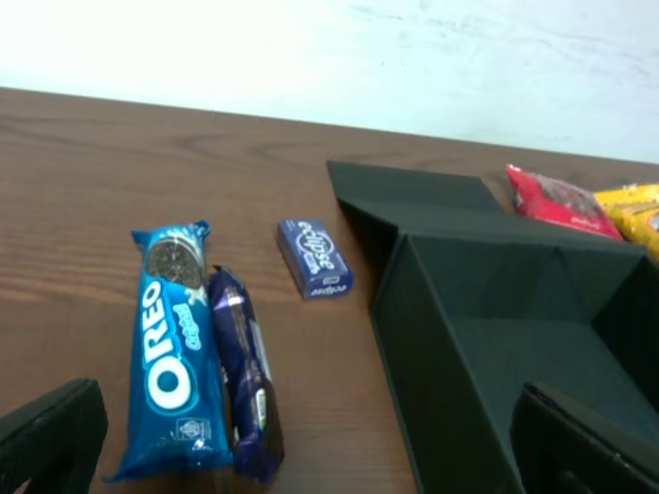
Facing the lens head-on, would the small blue packet at (179, 441) be off to your right or left?
1: left
2: right
Answer: 2
If the small blue packet at (179, 441) must end up exactly halfway across the photo, which way does it travel, right or left?
1: right
2: left
Answer: 1
